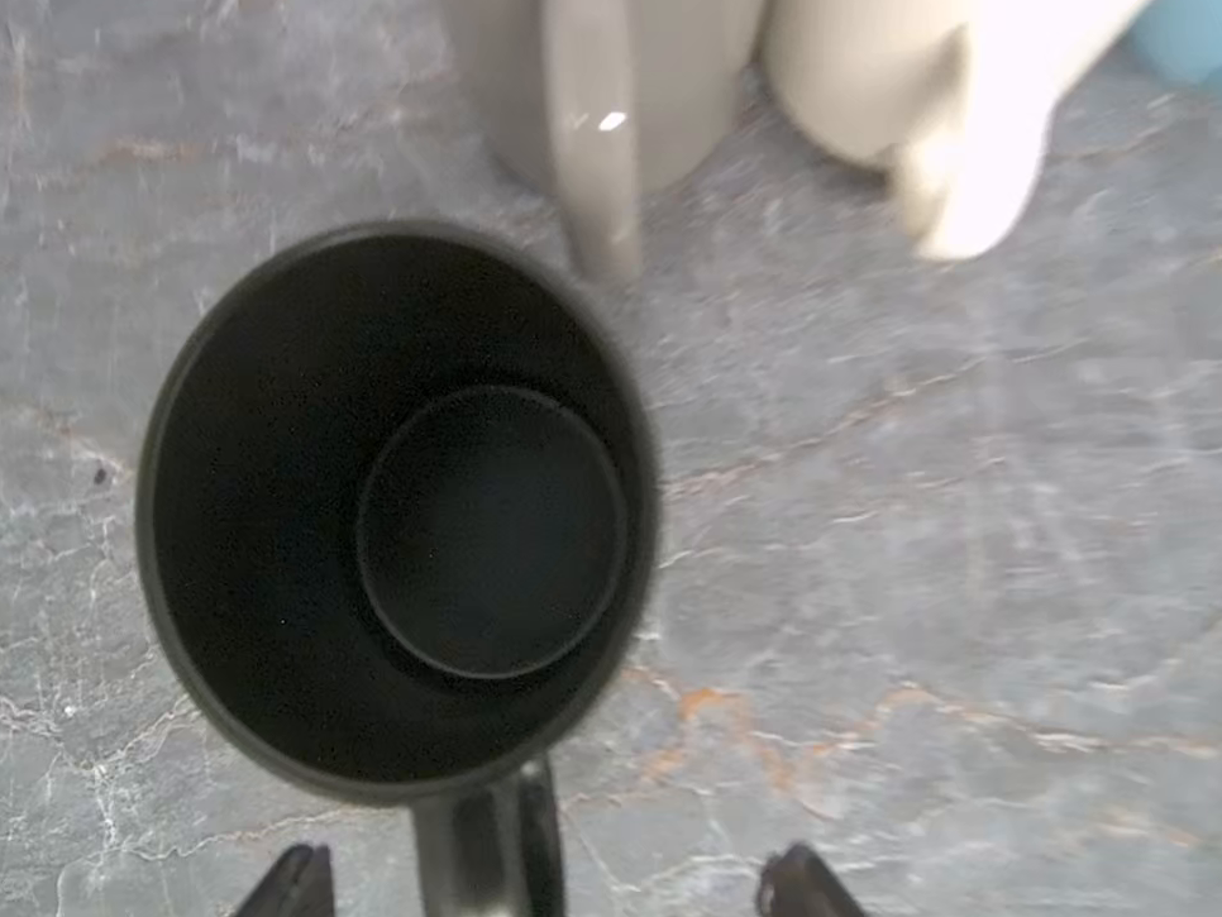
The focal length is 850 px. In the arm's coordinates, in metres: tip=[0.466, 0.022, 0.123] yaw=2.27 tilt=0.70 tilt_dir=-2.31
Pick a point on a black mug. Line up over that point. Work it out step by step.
Black mug: at (399, 506)
Where the gripper would land: (595, 736)
Offset right in the picture ≈ -0.050 m
Offset up in the picture ≈ 0.052 m
Picture right, in the arm's axes = (cos(yaw), sin(yaw)) = (cos(2.27), sin(2.27)) = (-0.644, 0.765)
Picture up, in the arm's axes = (-sin(yaw), cos(yaw)) = (-0.765, -0.644)
Move = offset right * picture right + offset up * picture up = -0.050 * (-0.644, 0.765) + 0.052 * (-0.765, -0.644) = (-0.008, -0.072) m
New position = tip + move = (0.466, 0.022) + (-0.008, -0.072) = (0.458, -0.050) m
Distance to move = sqrt((-0.008)^2 + (-0.072)^2) = 0.072 m
Already lined up (within 0.02 m)? 0.072 >= 0.02, so no
